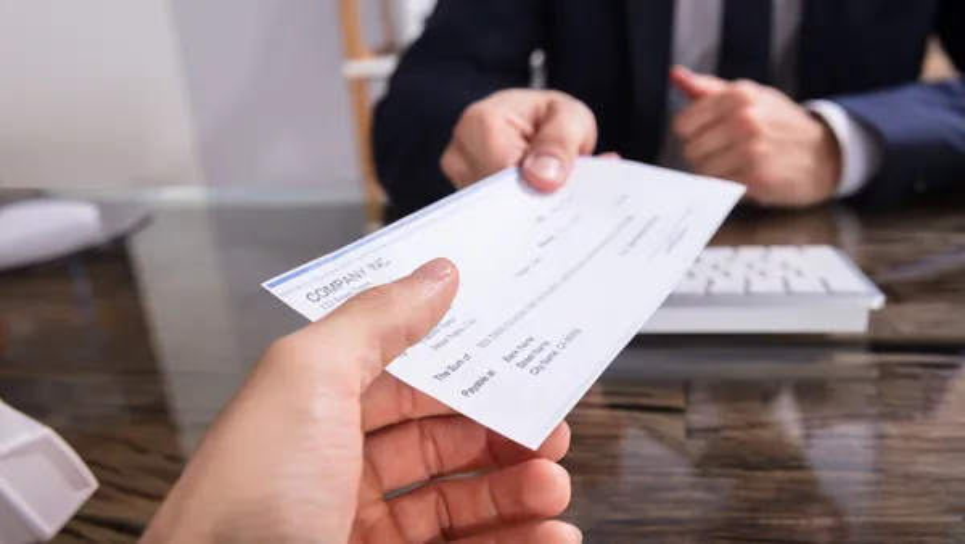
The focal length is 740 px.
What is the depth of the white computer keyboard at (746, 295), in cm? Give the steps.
Edges: (664, 301), (884, 301)
Actual size ≈ 13.7 cm
Size in the image = 884 - 664 = 220 px
Depth = focal length * actual size / size in the image = 740 * 13.7 / 220 = 46.1 cm
